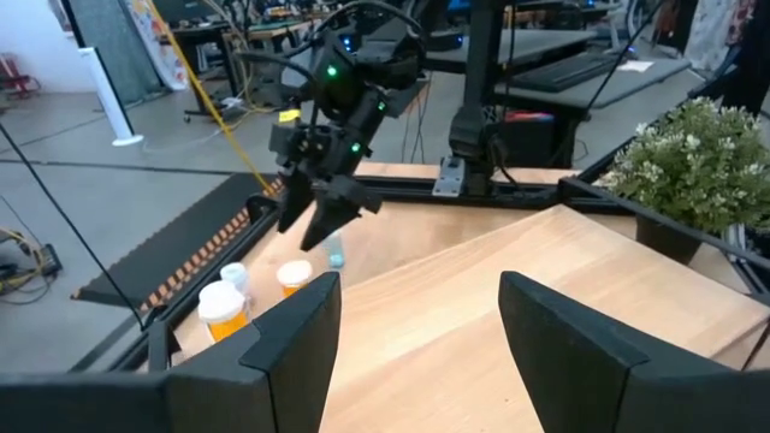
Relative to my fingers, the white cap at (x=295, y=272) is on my left.
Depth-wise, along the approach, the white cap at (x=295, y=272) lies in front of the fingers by 347 millimetres.
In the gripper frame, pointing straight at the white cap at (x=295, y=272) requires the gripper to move down.
